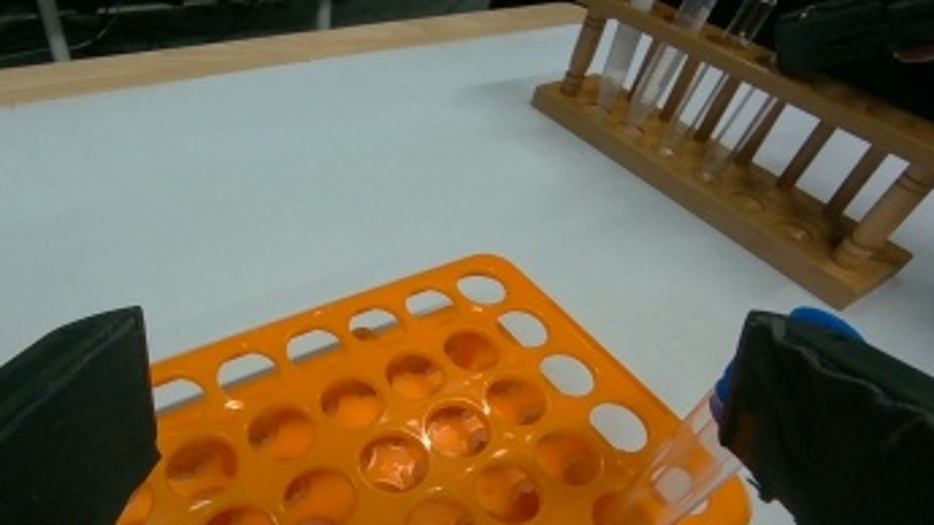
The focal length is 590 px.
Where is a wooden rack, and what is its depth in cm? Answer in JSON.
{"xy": [835, 250], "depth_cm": 32.0}
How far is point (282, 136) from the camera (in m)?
0.366
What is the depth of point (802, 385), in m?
0.072
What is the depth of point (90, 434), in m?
0.072
